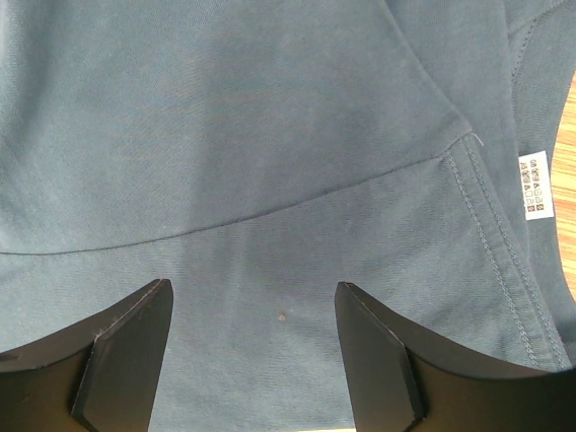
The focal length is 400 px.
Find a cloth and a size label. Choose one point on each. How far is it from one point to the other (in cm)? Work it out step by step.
Cloth: at (236, 152), depth ≈ 17.4 cm
Size label: at (533, 184), depth ≈ 16.3 cm
Offset across the image ≈ 12.4 cm
Depth offset = 17.4 - 16.3 = 1.1 cm
Straight-line distance = √(offset across the image² + depth offset²) = √(12.4² + 1.1²) = 12.4 cm
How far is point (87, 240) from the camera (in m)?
0.190
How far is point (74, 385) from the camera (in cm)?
7.3
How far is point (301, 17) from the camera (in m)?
0.162
